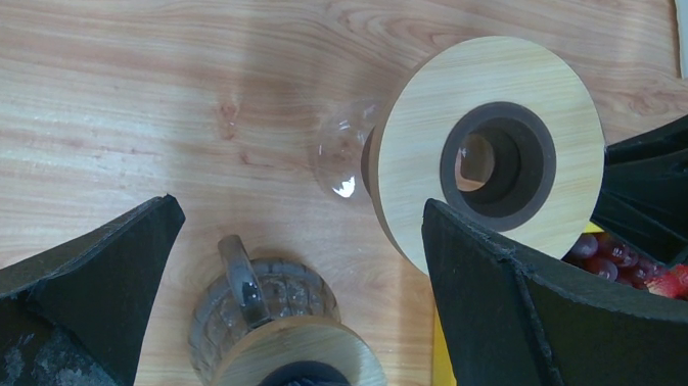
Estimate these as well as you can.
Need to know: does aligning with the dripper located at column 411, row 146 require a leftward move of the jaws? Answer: nope
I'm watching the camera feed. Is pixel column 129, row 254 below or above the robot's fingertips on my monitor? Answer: below
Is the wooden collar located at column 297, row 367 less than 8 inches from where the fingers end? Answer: yep
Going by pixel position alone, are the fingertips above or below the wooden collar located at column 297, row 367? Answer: above
